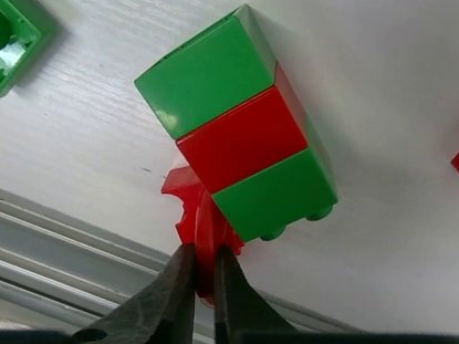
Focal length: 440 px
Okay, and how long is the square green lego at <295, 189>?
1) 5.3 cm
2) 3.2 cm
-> 2) 3.2 cm
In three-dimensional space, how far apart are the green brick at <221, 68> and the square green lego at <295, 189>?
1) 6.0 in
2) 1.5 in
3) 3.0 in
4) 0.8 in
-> 2) 1.5 in
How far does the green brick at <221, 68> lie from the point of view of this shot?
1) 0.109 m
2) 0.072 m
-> 1) 0.109 m
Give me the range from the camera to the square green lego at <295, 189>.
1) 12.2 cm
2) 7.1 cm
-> 1) 12.2 cm
